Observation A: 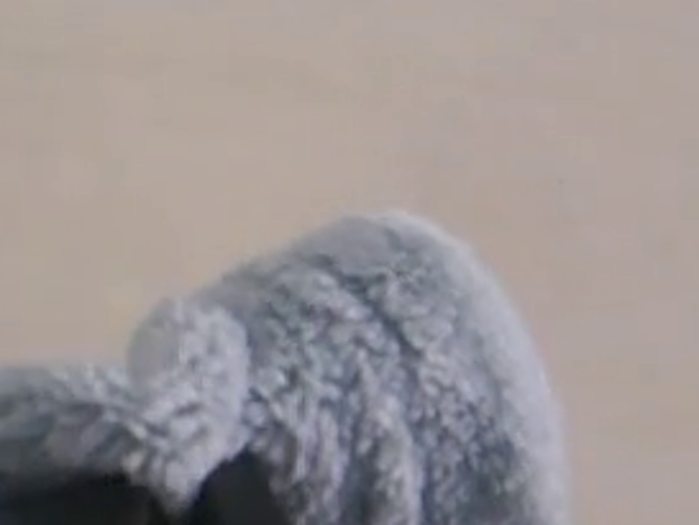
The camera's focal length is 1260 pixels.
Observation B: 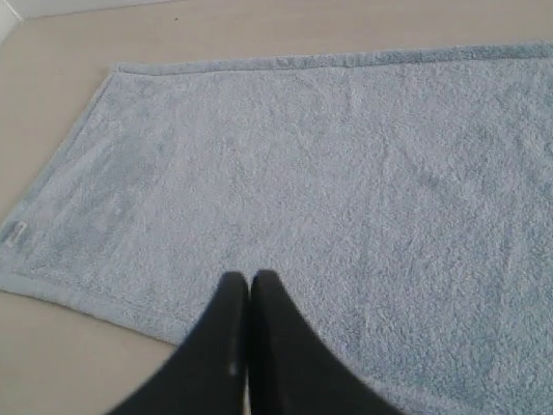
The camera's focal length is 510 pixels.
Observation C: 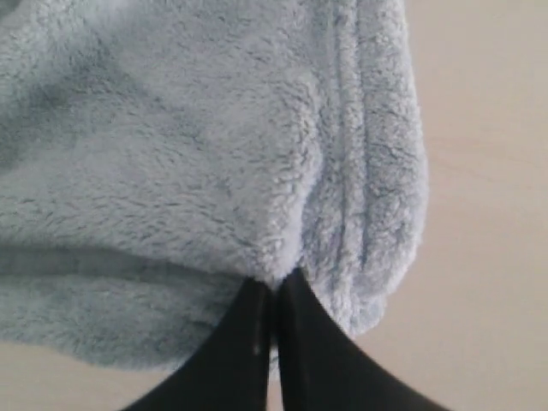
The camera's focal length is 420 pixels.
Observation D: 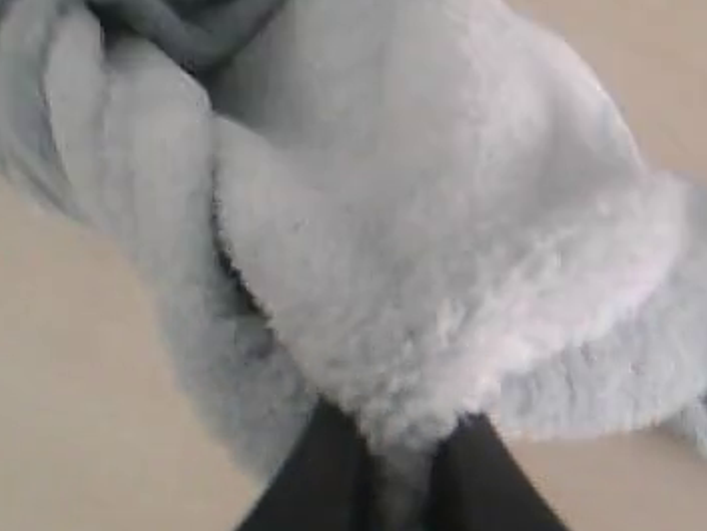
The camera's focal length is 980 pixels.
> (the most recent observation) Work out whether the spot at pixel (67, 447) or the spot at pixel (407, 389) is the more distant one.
spot at pixel (67, 447)
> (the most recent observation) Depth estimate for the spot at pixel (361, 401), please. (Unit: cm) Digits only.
11
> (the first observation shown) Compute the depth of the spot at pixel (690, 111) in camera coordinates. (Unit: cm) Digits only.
57
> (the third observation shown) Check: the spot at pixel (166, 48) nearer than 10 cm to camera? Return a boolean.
false
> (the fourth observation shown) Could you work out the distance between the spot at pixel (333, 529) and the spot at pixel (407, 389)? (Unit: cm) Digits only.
3
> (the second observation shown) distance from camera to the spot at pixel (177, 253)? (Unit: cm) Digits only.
51
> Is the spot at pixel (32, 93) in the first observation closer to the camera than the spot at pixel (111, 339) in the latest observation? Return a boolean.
false
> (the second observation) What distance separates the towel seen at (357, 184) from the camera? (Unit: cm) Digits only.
48
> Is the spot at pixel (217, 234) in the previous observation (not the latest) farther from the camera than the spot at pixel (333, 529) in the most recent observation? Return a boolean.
true
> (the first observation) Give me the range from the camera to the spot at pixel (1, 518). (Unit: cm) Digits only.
12
